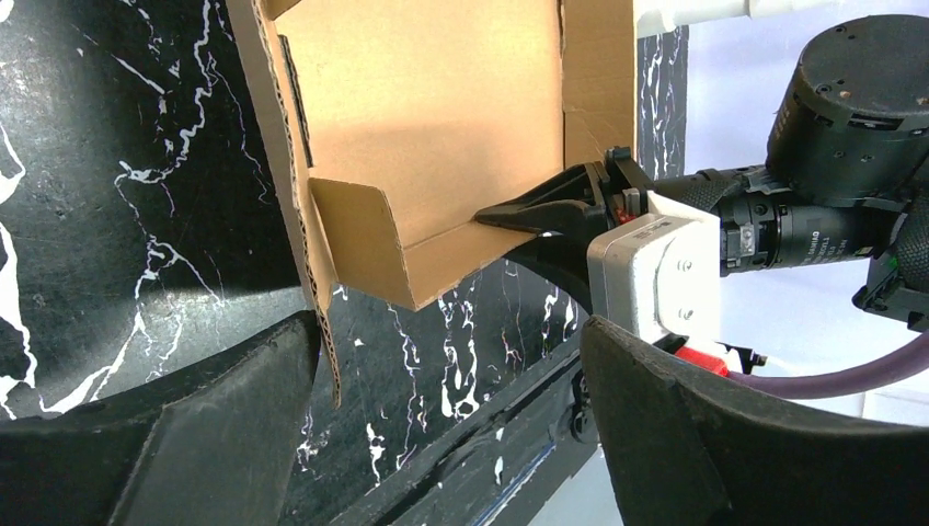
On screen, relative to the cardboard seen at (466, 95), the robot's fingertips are lower.
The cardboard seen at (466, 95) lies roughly 21 centimeters from the fingertips.
